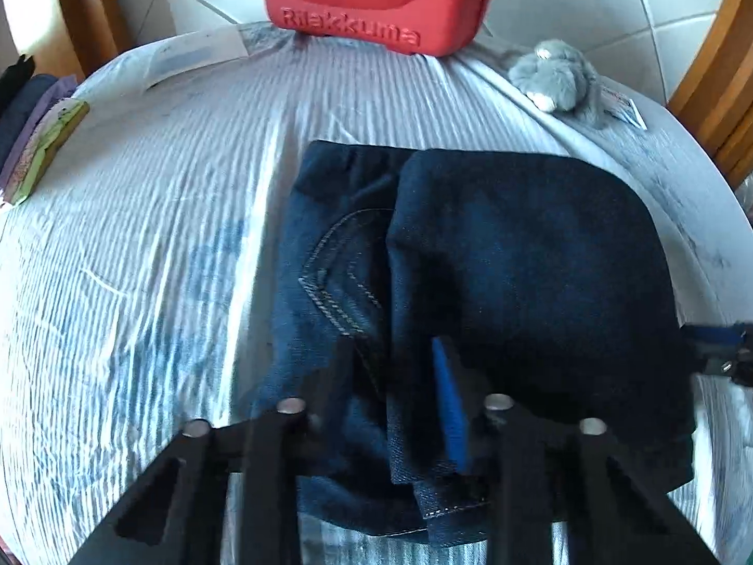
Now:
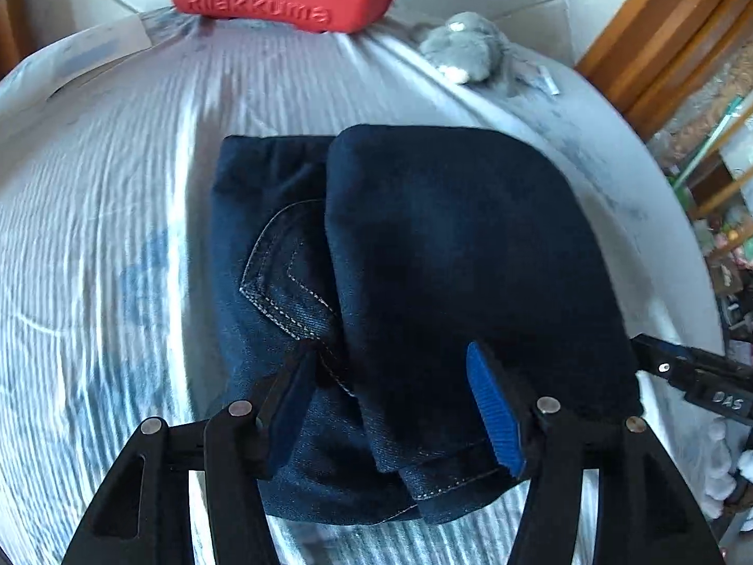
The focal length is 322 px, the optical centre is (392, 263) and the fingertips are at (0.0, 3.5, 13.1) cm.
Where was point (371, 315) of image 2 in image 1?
[417, 322]
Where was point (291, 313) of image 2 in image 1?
[344, 309]
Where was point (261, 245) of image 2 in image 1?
[329, 242]
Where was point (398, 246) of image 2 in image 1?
[455, 259]
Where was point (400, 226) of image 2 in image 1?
[461, 240]
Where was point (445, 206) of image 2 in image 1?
[512, 224]
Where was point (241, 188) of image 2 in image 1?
[319, 189]
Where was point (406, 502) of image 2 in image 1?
[419, 519]
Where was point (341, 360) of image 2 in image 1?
[382, 362]
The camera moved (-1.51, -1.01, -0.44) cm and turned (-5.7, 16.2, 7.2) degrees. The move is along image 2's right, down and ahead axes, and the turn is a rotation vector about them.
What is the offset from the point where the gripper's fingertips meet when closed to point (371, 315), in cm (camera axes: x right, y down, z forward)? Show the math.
Same point in image 1: (417, 322)
Lens distortion: small
Corrected for the turn = (417, 322) rotated by (5.7, -16.2, -7.2) degrees = (331, 292)
Parallax in x = 331 - 371 = -40 px
Pixels from centre = 331 - 392 = -61 px
Depth = (focal length · move right - pixels from centre · move ahead) / parallax = (322 · (-1.51) - (-61) · (-0.44)) / (-40) = (-486.22 - 26.84) / (-40) = -513.06 / (-40) = 12.8 cm
Right of the camera = (x - centre x) · depth / focal length = (371 - 392) · 12.8 / 322 = -0.8 cm
Down from the camera = (y - centre y) · depth / focal length = (315 - 263) · 12.8 / 322 = 2.1 cm
From the fingertips = (right, down, depth) - fingertips = (-0.8, 2.1, 12.8) - (0.0, 3.5, 13.1) = (-0.8, -1.4, -0.3) cm
Between the fingers? maybe
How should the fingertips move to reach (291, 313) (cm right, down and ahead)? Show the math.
Same point in image 1: (344, 309)
Lens distortion: small
Corrected for the turn = (344, 309) rotated by (5.7, -16.2, -7.2) degrees = (250, 291)
Parallax in x = 250 - 291 = -41 px
Pixels from centre = 250 - 392 = -142 px
Depth = (focal length · move right - pixels from centre · move ahead) / parallax = (322 · (-1.51) - (-142) · (-0.44)) / (-41) = (-486.22 - 62.48) / (-41) = -548.7 / (-41) = 13.4 cm
Right of the camera ≈ -4.4 cm
Down from the camera ≈ 2.2 cm
From the fingertips = (right, down, depth) - fingertips = (-4.4, 2.2, 13.4) - (0.0, 3.5, 13.1) = (-4.4, -1.3, 0.3) cm
Between the fingers? maybe
